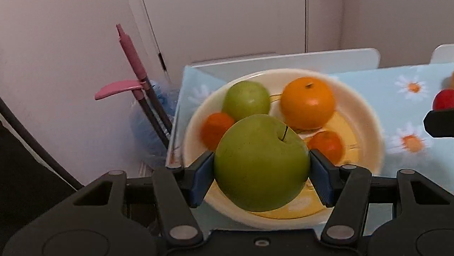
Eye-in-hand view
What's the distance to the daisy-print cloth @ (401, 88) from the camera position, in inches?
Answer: 13.5 in
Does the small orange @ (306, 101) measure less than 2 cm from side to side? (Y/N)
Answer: N
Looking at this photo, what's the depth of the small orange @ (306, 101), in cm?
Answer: 27.1 cm
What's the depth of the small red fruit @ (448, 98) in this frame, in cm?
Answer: 14.7 cm
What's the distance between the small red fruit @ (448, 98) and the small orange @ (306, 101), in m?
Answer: 0.148 m
